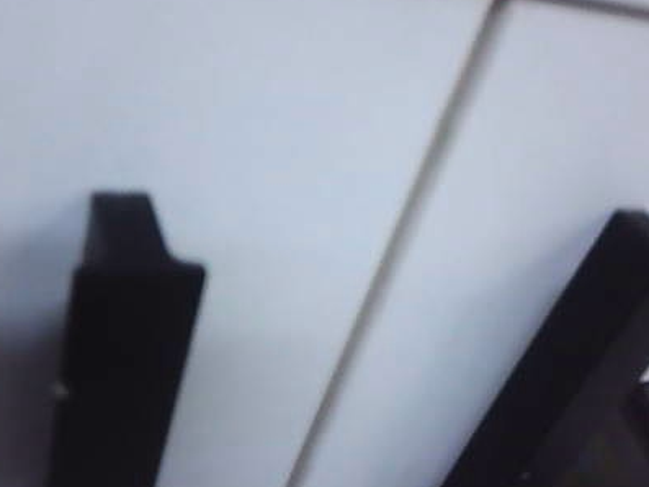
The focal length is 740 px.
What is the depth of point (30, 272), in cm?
8.1
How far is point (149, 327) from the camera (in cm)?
7.4
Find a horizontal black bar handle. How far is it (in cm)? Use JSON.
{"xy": [136, 294], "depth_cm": 7.1}
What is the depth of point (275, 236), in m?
0.088
